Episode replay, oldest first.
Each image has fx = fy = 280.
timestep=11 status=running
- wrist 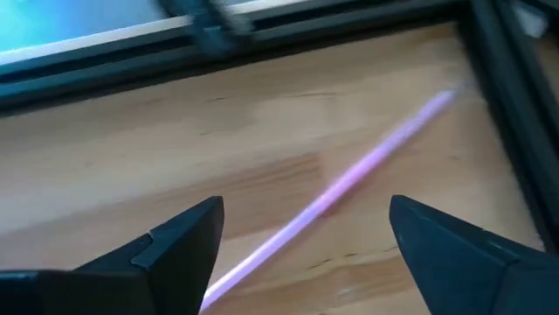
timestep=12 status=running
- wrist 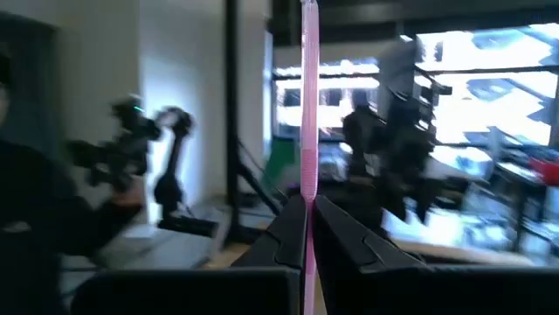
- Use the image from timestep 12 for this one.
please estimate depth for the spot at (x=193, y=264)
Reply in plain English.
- Around 27.4 inches.
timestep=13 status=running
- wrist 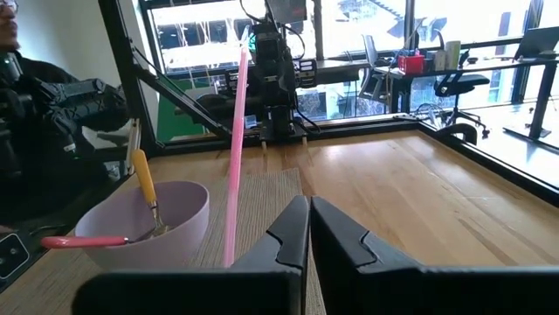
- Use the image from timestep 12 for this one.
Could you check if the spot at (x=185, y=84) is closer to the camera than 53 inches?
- Nope
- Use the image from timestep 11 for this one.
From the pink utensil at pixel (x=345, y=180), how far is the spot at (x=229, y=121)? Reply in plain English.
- Just about 3.0 inches.
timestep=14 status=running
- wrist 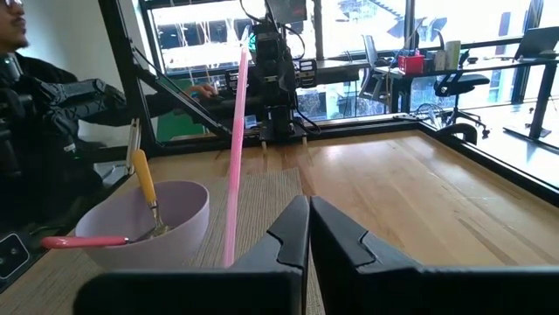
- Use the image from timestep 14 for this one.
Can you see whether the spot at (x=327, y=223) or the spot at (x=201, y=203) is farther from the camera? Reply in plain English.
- The spot at (x=201, y=203) sits farther back.
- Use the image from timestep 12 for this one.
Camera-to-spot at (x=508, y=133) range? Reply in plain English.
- 116.7 inches, roughly.
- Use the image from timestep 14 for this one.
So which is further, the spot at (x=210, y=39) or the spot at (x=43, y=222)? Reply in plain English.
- The spot at (x=210, y=39) is further.
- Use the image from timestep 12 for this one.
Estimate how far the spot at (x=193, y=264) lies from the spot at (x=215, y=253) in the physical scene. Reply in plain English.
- ~2.9 inches
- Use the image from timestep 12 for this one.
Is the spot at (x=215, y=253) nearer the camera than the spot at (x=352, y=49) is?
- Yep
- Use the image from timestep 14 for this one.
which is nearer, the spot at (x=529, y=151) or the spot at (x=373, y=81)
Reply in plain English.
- Closer: the spot at (x=529, y=151)
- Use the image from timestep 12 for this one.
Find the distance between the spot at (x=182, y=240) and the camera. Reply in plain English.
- Depth: 32.7 inches.
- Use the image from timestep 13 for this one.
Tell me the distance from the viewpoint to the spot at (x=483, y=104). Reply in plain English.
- It's about 138.2 inches away.
